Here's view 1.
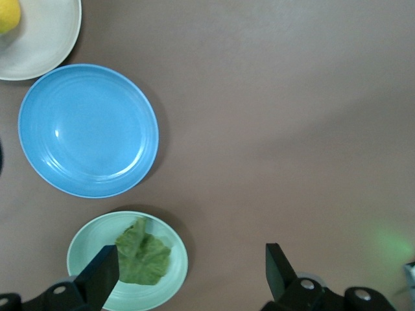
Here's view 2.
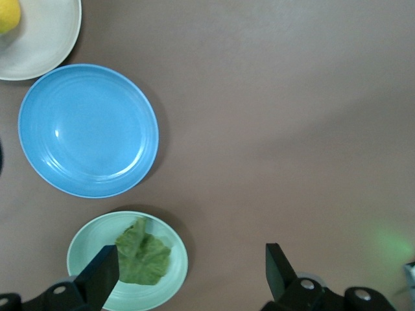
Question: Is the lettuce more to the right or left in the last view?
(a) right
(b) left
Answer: b

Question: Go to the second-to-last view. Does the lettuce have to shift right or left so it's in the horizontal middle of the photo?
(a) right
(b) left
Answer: a

